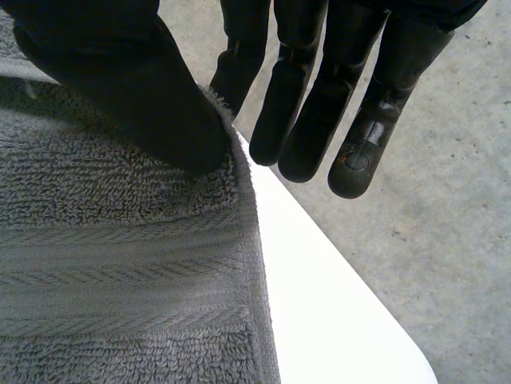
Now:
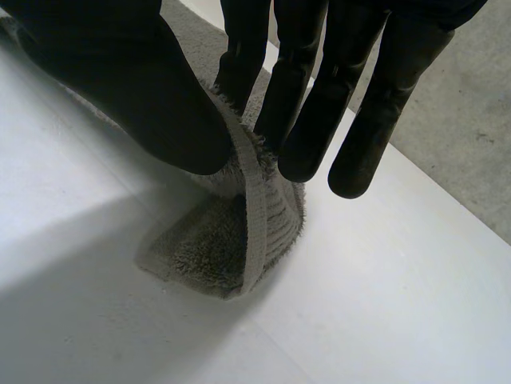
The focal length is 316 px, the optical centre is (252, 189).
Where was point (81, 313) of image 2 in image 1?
out of view
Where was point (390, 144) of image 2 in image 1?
[316, 226]
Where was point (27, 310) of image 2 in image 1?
out of view
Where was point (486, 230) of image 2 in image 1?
[392, 323]
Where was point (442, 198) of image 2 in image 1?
[357, 289]
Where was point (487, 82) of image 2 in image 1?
[404, 186]
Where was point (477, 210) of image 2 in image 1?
[387, 300]
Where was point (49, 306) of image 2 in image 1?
out of view
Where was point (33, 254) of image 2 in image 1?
out of view
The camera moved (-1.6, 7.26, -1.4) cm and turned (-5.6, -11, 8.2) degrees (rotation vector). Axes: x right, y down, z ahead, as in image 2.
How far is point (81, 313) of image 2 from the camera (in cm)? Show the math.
Match in image 1: out of view, so can't triangulate
Depth by eye ≈ 11.7 cm
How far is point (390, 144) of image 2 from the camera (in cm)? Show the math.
Match in image 1: (316, 226)
Lens distortion: small
Without the rotation = (316, 226) rotated by (5.6, 11, -8.2) degrees = (385, 182)
Parallax in y = 182 − 144 = 38 px
Pixels from centre = 182 − 189 = -7 px
Depth = (focal length × move down − pixels from centre × move ahead) ÷ parallax = (316 × 7.26 − (-7) × (-1.4)) ÷ 38 = (2294.16 − 9.8) ÷ 38 = 2284.36 ÷ 38 = 60.1 cm
